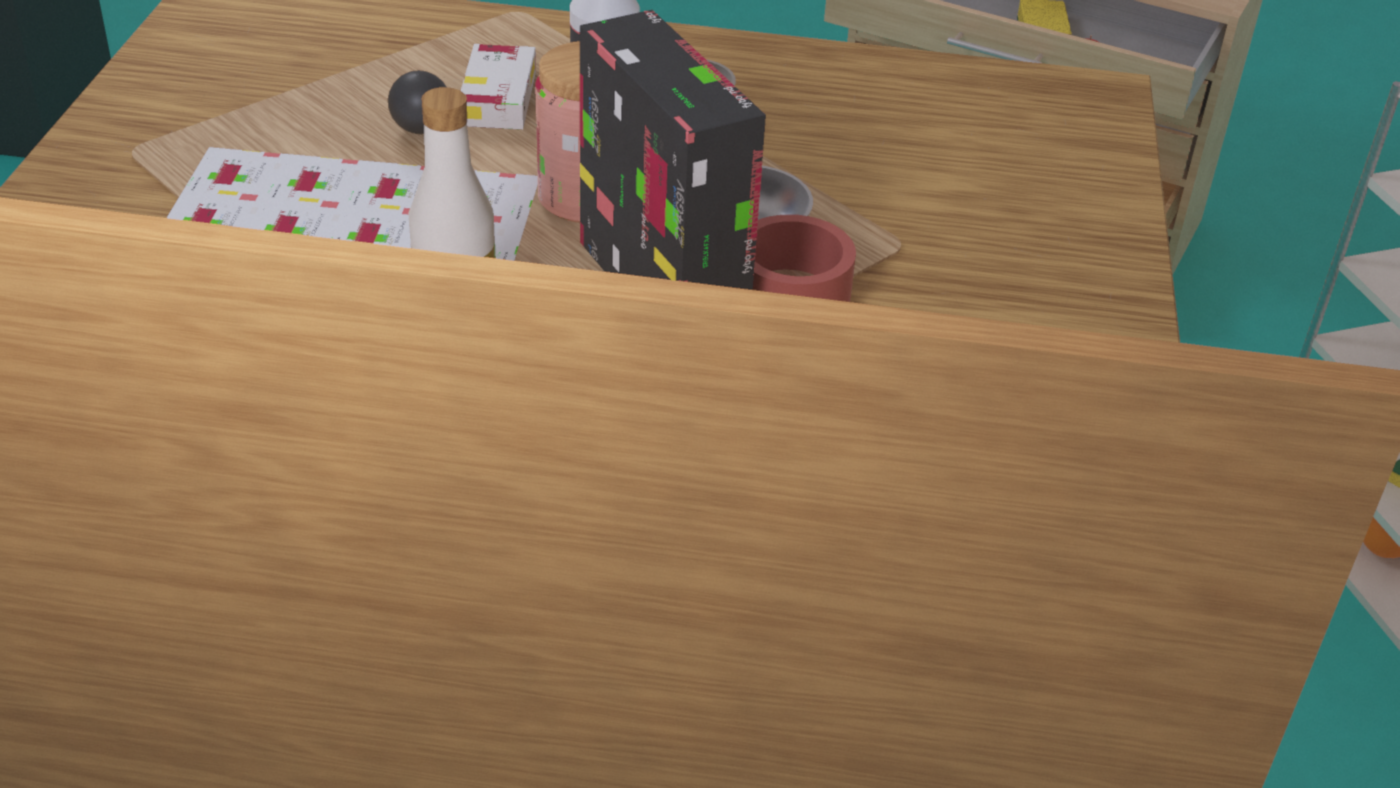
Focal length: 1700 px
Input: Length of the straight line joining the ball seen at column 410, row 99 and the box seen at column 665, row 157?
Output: 0.38 m
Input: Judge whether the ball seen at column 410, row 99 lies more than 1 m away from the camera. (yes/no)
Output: yes
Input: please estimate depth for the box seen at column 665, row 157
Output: 1.22 m
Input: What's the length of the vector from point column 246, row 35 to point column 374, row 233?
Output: 0.38 m
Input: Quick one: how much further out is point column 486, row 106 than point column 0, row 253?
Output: 0.67 m
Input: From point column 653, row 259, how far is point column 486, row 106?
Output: 0.33 m
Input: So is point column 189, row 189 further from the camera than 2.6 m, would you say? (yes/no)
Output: no
